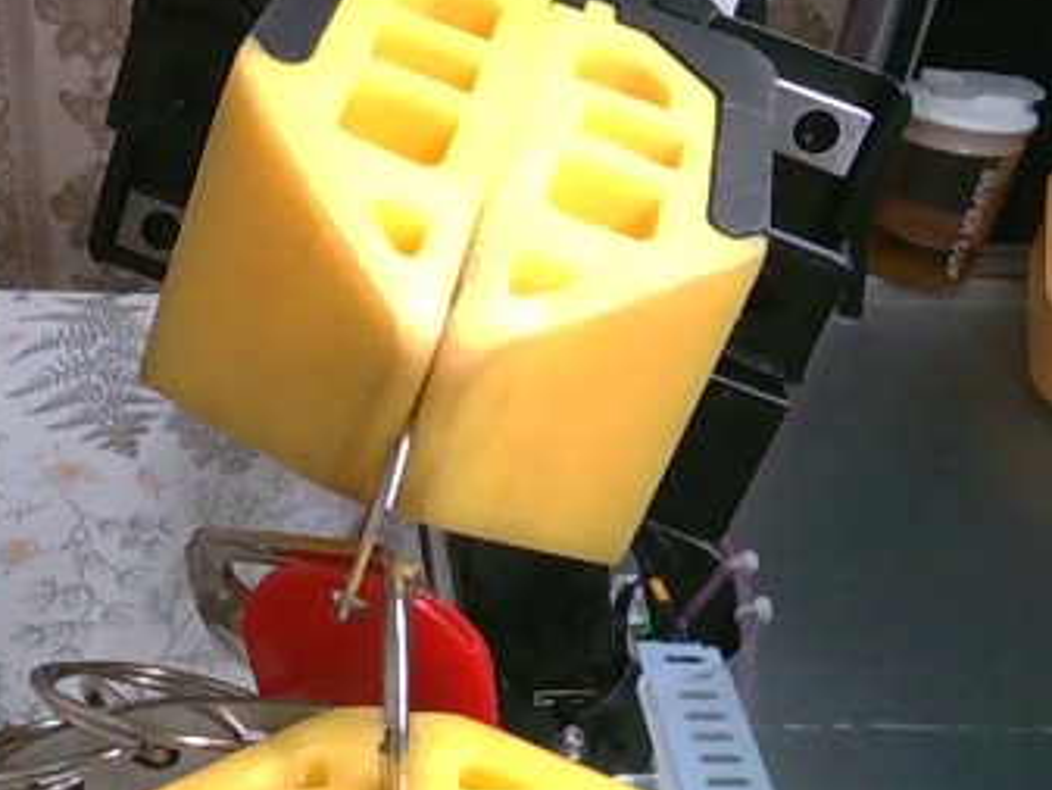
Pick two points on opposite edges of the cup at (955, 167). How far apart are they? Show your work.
Real size ≈ 14.4 cm
Endpoints: (922, 285), (983, 72)
Size in pixels = √((983 − 922)² + (285 − 72)²) = 222 px
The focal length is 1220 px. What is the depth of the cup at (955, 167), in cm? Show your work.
Distance = focal length × real size ÷ size in pixels = 1220 × 14.4 ÷ 222 = 79.1 cm
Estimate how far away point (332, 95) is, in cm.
10.6
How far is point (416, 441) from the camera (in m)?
0.09
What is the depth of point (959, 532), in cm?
63.5
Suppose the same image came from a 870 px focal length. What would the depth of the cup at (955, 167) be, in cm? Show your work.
Distance = focal length × real size ÷ size in pixels = 870 × 14.4 ÷ 222 = 56.4 cm
